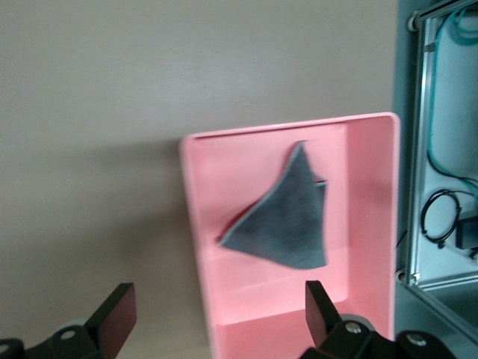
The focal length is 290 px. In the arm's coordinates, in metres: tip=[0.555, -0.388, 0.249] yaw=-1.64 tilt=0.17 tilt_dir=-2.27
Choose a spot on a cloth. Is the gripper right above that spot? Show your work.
Cloth: pixel (287, 225)
Where the gripper would land: (207, 186)
Error right in the image ~ 0.115 m
Error up in the image ~ -0.062 m
Image right, in the arm's axes = (cos(yaw), sin(yaw)) = (cos(-1.64), sin(-1.64)) = (-0.069, -0.998)
Image up, in the arm's axes = (-sin(yaw), cos(yaw)) = (0.998, -0.069)
Move = error right * image right + error up * image up = 0.115 * (-0.069, -0.998) + (-0.062) * (0.998, -0.069) = (-0.070, -0.110) m
Target = tip + move = (0.555, -0.388) + (-0.070, -0.110) = (0.485, -0.498) m
Distance to move = sqrt((-0.070)**2 + (-0.110)**2) = 0.130 m
Lined up (within 0.02 m)? 0.130 >= 0.02, so no
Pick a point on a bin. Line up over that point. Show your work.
Bin: pixel (366, 210)
Where the gripper would land: (207, 186)
Error right in the image ~ 0.220 m
Error up in the image ~ -0.037 m
Image right, in the arm's axes = (cos(yaw), sin(yaw)) = (cos(-1.64), sin(-1.64)) = (-0.069, -0.998)
Image up, in the arm's axes = (-sin(yaw), cos(yaw)) = (0.998, -0.069)
Move = error right * image right + error up * image up = 0.220 * (-0.069, -0.998) + (-0.037) * (0.998, -0.069) = (-0.052, -0.217) m
Target = tip + move = (0.555, -0.388) + (-0.052, -0.217) = (0.503, -0.605) m
Distance to move = sqrt((-0.052)**2 + (-0.217)**2) = 0.223 m
Lined up to begin with (within 0.02 m)? 0.223 >= 0.02, so no
